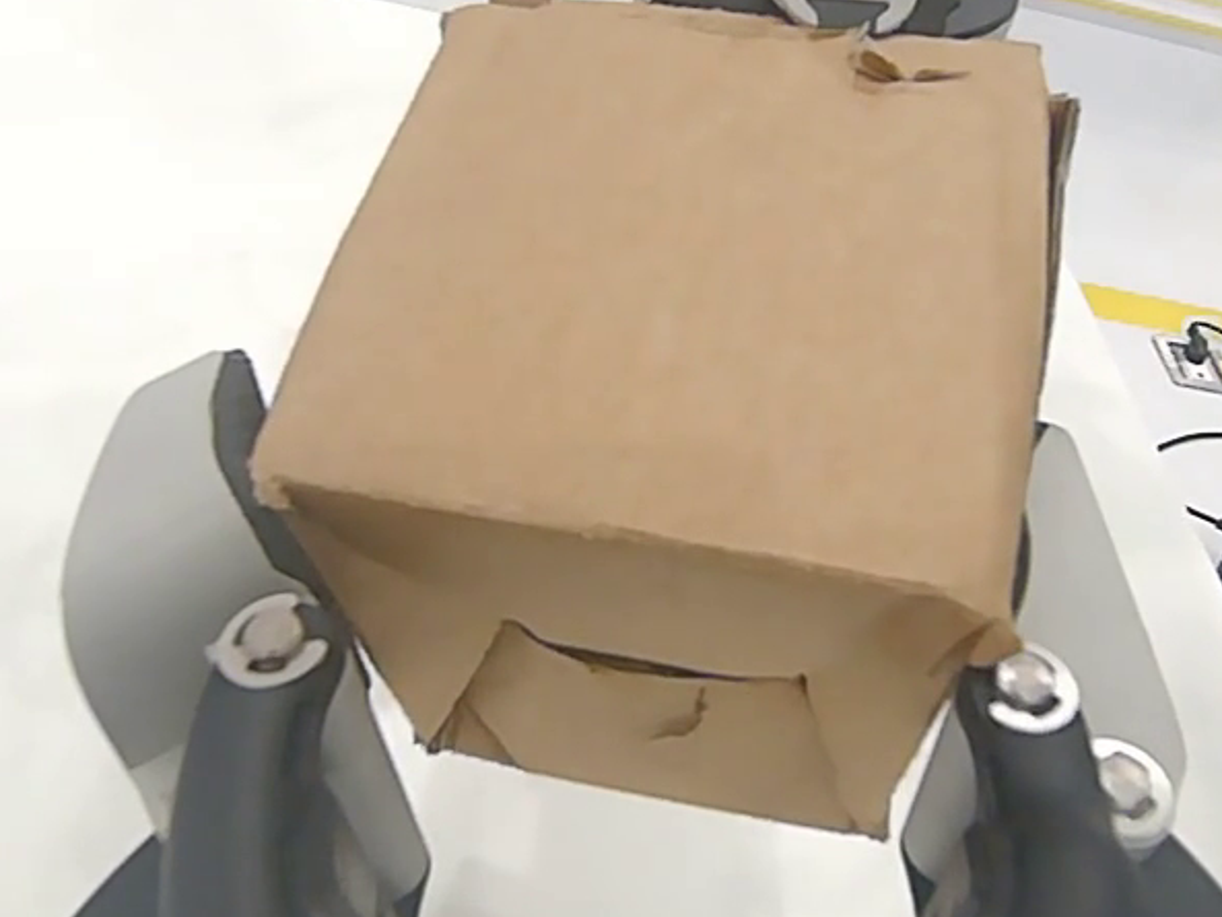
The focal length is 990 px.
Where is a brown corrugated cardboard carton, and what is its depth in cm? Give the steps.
Location: (650, 433)
Edge pixels: (291, 358), (1029, 449)
Span in the image = √((1029 − 291)² + (449 − 358)²) = 744 px
Actual span ≈ 7.0 cm
Depth = focal length × actual span / span in the image = 990 × 7.0 / 744 = 9.3 cm
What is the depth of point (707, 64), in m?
0.11
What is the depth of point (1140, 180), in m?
2.09
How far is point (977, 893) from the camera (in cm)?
8.1
